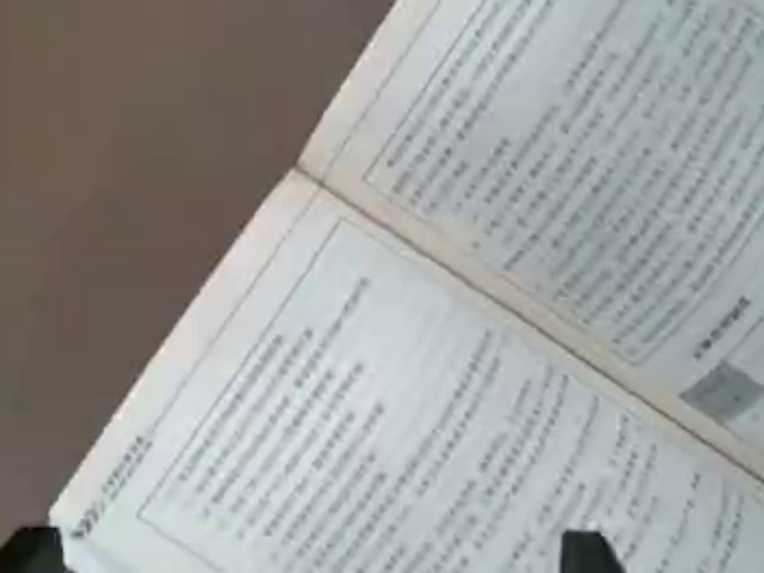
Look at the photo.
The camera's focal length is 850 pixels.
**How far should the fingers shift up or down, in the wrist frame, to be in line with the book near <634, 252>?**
0.039 metres up

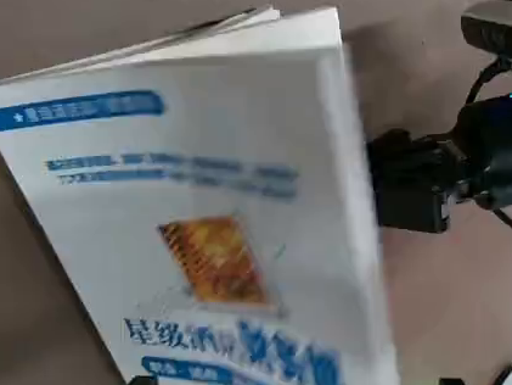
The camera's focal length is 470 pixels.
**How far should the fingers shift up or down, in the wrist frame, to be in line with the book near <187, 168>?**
0.071 metres up

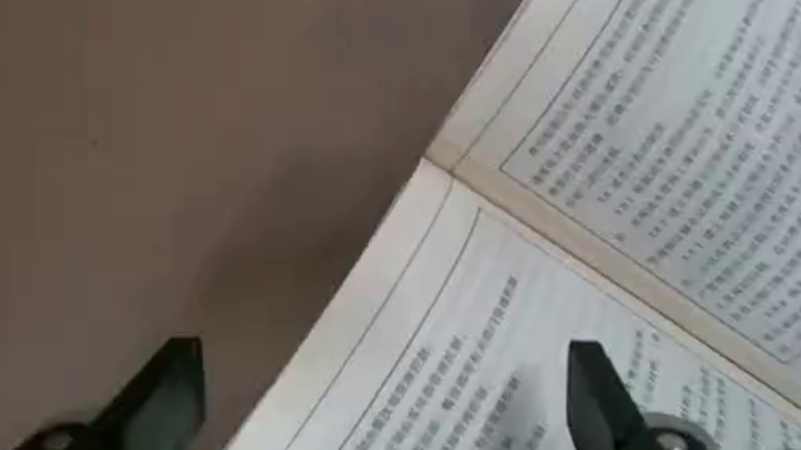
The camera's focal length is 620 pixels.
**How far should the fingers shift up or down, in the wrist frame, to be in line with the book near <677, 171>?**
0.038 metres up

